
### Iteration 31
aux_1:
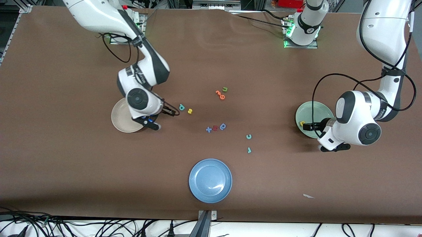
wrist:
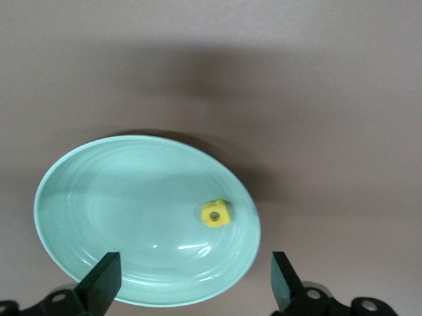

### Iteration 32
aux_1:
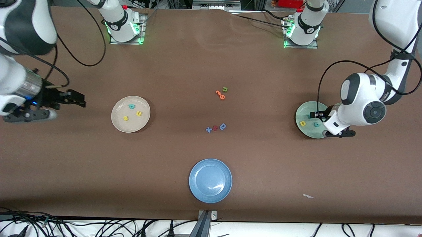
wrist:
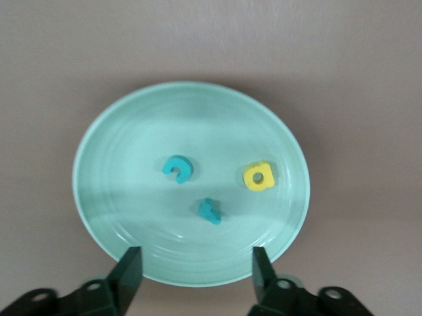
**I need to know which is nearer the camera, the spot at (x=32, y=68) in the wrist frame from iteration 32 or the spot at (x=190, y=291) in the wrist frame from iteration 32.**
The spot at (x=32, y=68) in the wrist frame from iteration 32

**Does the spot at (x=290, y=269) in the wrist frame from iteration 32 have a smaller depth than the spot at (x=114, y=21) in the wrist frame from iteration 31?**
No

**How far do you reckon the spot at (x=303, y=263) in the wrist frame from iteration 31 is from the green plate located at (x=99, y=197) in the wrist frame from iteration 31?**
8.7 inches

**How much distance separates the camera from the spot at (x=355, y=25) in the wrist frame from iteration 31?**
6.8 inches

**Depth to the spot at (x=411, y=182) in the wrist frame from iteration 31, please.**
9.0 inches

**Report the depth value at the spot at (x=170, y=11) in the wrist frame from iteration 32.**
7.2 inches

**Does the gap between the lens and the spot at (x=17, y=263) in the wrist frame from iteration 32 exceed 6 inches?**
Yes

